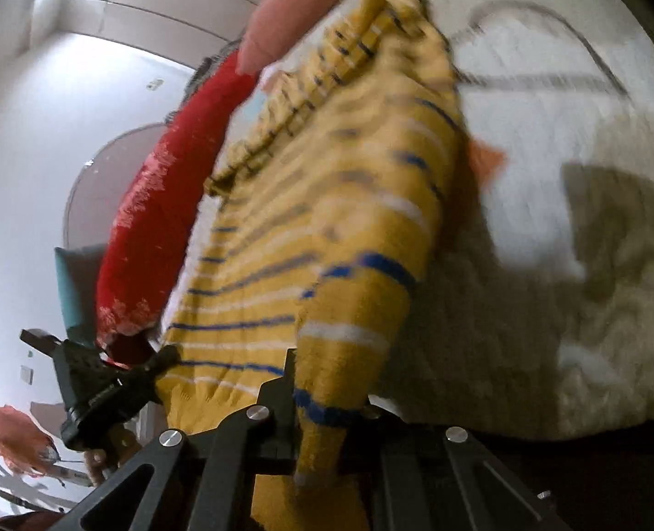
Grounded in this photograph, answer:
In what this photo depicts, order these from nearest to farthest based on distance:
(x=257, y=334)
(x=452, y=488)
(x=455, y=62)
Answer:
(x=452, y=488) < (x=455, y=62) < (x=257, y=334)

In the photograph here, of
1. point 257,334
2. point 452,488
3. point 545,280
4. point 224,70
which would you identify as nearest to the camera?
point 452,488

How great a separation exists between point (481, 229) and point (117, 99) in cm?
235.7

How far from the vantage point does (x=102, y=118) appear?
1272mm

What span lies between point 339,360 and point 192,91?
4.668 ft

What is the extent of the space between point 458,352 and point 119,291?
0.73 metres

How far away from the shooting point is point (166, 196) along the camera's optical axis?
633mm

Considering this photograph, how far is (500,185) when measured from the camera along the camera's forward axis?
0.306ft

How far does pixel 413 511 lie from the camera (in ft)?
0.13

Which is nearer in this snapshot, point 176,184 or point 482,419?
point 482,419

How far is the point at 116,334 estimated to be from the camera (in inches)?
22.43

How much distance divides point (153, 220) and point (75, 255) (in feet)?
1.19

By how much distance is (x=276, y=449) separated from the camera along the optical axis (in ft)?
0.21

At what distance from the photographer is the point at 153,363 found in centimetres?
23.1

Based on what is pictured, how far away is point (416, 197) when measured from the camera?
0.09 m

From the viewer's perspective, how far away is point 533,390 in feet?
0.25

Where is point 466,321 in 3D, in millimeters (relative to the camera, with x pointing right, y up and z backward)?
(57, -22, -103)

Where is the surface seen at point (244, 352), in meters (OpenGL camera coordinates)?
(-0.057, -0.061, -0.185)

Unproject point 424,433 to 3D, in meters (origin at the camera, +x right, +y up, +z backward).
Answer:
(0.029, -0.048, -0.067)

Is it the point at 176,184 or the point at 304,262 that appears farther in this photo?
the point at 176,184

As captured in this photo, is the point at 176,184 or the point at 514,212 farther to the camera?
the point at 176,184

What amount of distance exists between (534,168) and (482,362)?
0.257ft

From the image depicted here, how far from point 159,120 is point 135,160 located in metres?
0.43
